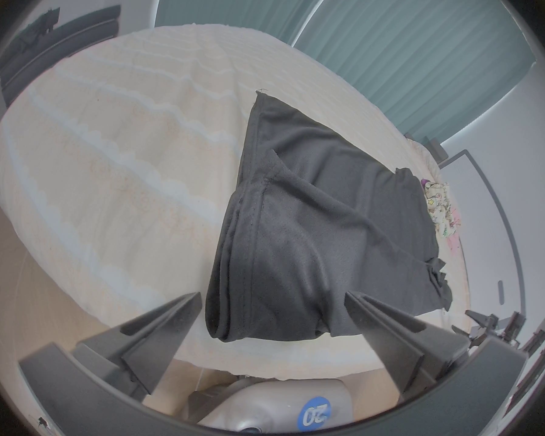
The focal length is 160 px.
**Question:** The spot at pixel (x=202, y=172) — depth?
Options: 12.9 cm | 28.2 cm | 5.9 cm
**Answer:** 12.9 cm

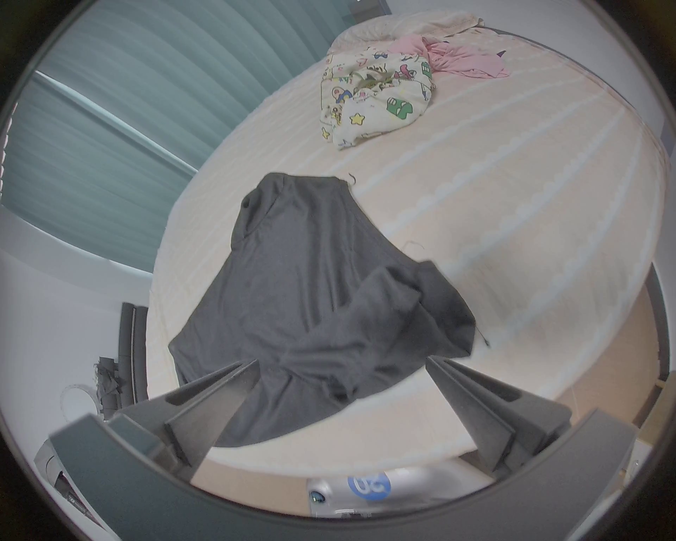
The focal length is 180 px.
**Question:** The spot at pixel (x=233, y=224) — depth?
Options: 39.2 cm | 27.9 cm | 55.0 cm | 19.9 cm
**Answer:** 39.2 cm

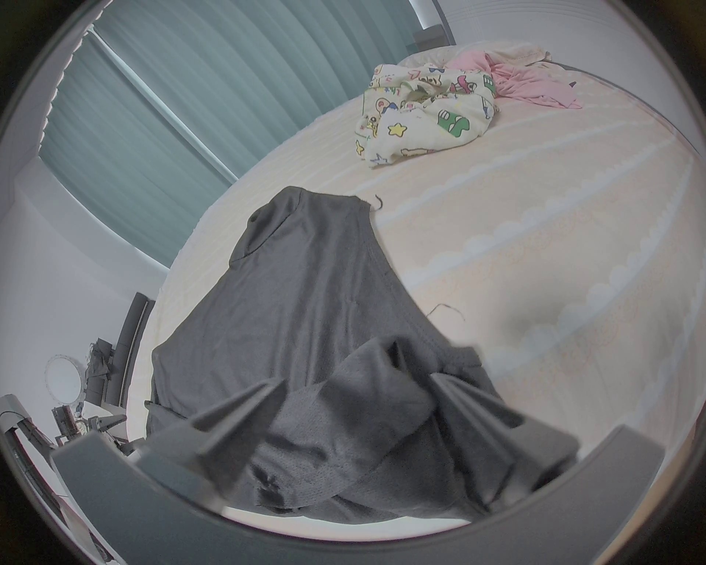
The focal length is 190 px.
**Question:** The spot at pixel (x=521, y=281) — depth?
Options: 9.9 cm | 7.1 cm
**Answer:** 9.9 cm

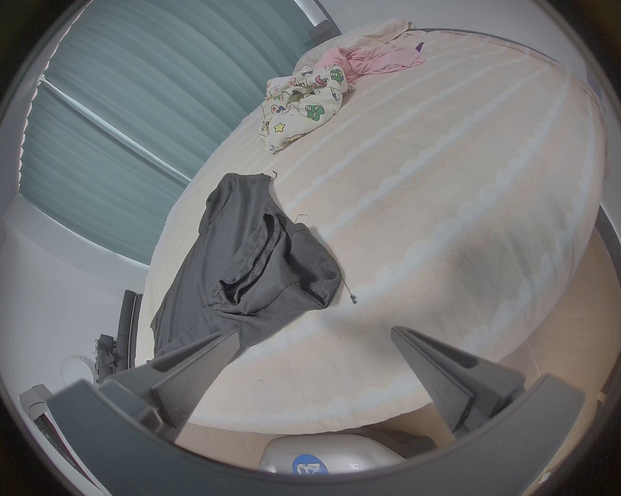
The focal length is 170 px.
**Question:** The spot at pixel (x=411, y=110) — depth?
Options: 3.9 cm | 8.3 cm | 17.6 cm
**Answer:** 17.6 cm

